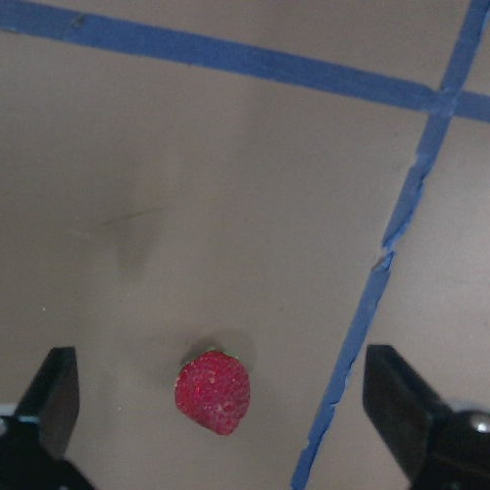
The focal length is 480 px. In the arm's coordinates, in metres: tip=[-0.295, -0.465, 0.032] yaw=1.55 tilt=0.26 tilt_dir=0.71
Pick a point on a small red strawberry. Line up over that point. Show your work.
Small red strawberry: at (211, 388)
Where the gripper would land: (196, 296)
Error right in the picture: about 0.002 m
Error up in the picture: about -0.030 m
Picture right, in the arm's axes = (cos(yaw), sin(yaw)) = (cos(1.55), sin(1.55)) = (0.021, 1.000)
Picture up, in the arm's axes = (-sin(yaw), cos(yaw)) = (-1.000, 0.021)
Move = error right * picture right + error up * picture up = 0.002 * (0.021, 1.000) + (-0.030) * (-1.000, 0.021) = (0.030, 0.001) m
New position = tip + move = (-0.295, -0.465) + (0.030, 0.001) = (-0.265, -0.464) m
Distance to move = sqrt(0.030^2 + 0.001^2) = 0.030 m
Lined up already (within 0.02 m)? 0.030 >= 0.02, so no
